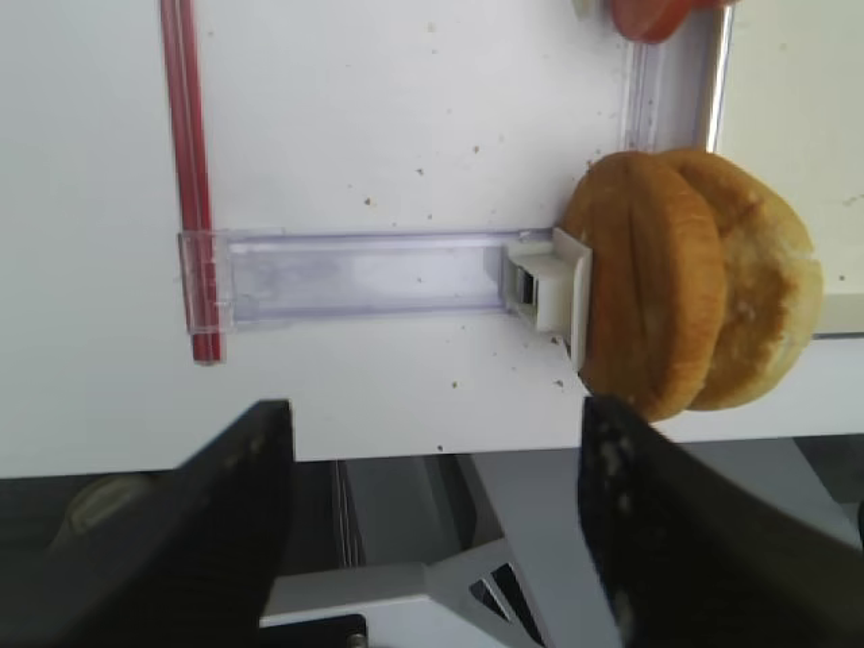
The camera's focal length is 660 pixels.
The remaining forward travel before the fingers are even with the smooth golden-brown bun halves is 63 millimeters.
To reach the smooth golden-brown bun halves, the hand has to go right.
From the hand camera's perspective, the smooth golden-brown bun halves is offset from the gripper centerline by 3 millimeters up.
